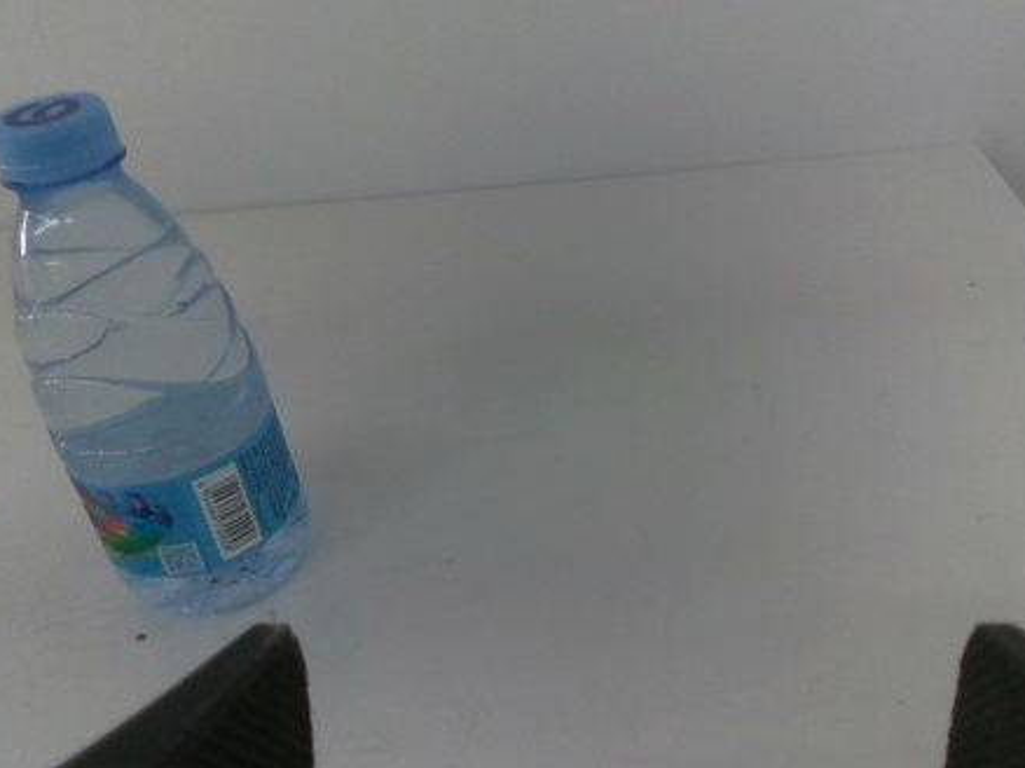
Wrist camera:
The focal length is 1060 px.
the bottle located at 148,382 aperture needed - 6.0 centimetres
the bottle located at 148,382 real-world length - 16.5 centimetres
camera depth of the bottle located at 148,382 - 30.5 centimetres
